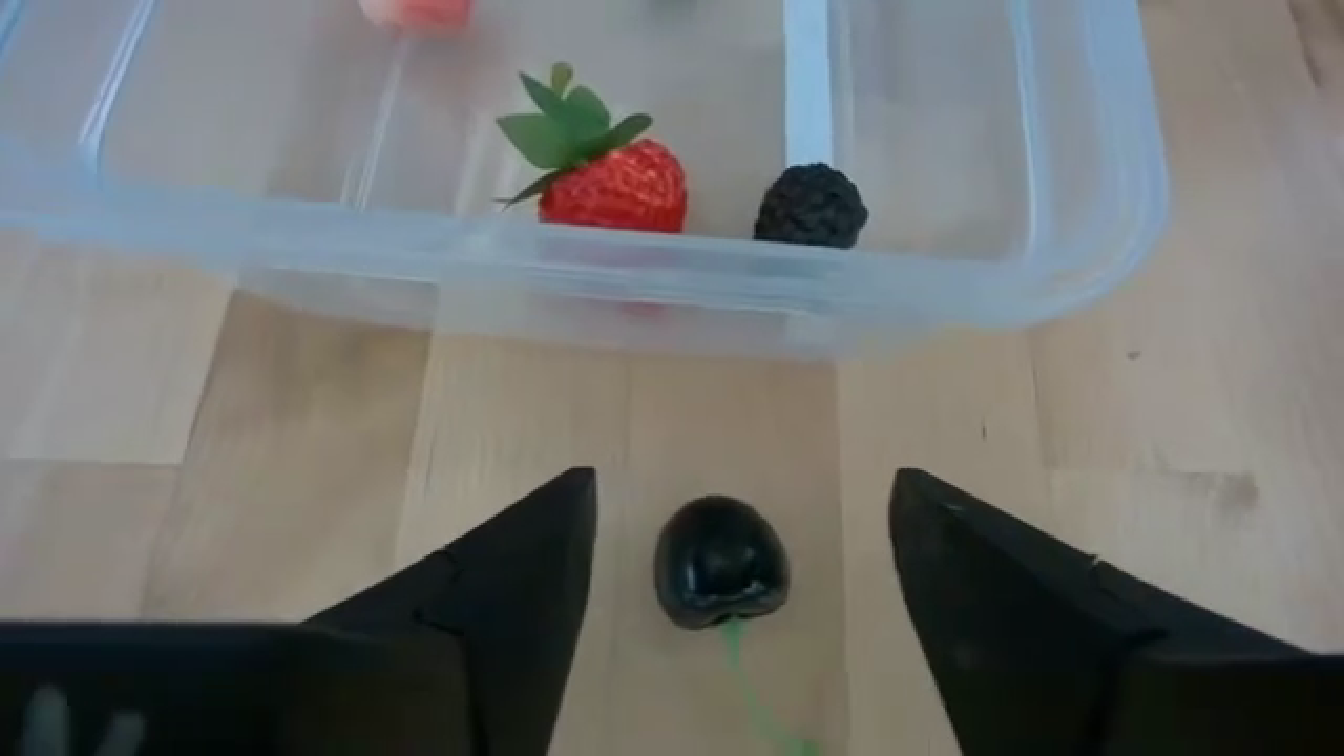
[request] Can I get the width of the dark cherry at (x=721, y=561)?
a) 0.5 inches
b) 0.2 inches
c) 0.1 inches
d) 1.0 inches
[reply] d) 1.0 inches
[request] What is the Euclidean distance between the dark cherry at (x=721, y=561) and the strawberry at (x=610, y=173)?
a) 6.6 inches
b) 3.1 inches
[reply] b) 3.1 inches
[request] The blackberry at (x=811, y=204) to the tupperware at (x=1093, y=190), how far?
a) 4.6 inches
b) 2.2 inches
[reply] b) 2.2 inches
[request] What depth does the camera see the strawberry at (x=610, y=173) at?
a) 3.2 inches
b) 1.9 inches
c) 1.1 inches
d) 5.4 inches
[reply] d) 5.4 inches
[request] Tell me the distance between the camera and the blackberry at (x=811, y=204).
a) 2.7 inches
b) 1.3 inches
c) 5.6 inches
d) 11.6 inches
[reply] c) 5.6 inches
